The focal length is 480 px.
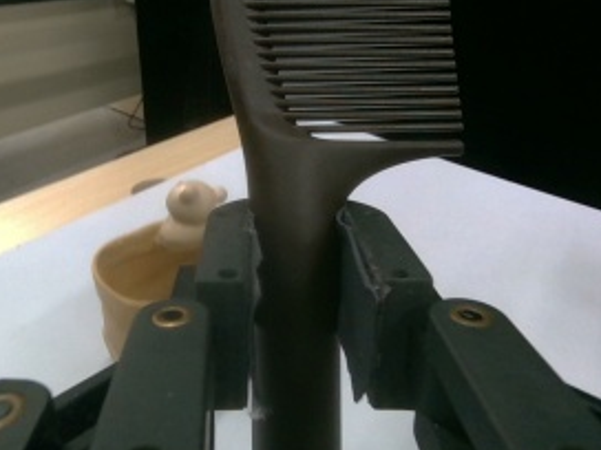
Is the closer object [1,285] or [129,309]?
[129,309]

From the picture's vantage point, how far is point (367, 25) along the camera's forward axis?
98mm

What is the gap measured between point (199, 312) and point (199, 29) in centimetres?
135.4

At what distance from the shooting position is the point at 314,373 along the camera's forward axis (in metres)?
0.099

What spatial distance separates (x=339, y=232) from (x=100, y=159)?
194.5 centimetres

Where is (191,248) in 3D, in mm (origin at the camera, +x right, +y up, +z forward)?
(-60, -13, 259)

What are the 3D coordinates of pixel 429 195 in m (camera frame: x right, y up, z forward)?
(0.125, 0.030, 0.487)

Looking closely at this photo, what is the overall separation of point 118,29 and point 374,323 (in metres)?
1.731

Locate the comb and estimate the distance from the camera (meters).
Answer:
[321, 113], 0.098 meters

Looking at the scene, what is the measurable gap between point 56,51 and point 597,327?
1.542 meters

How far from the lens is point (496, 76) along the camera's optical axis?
817mm

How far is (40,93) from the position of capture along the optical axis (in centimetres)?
141.5

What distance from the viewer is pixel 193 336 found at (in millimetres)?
66

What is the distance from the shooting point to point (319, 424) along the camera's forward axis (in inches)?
3.98

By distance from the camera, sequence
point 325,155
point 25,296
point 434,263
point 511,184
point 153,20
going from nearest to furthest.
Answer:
point 325,155 < point 25,296 < point 434,263 < point 511,184 < point 153,20

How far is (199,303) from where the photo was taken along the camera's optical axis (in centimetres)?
7.4

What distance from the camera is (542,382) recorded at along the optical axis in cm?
6.2

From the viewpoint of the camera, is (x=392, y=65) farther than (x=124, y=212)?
No
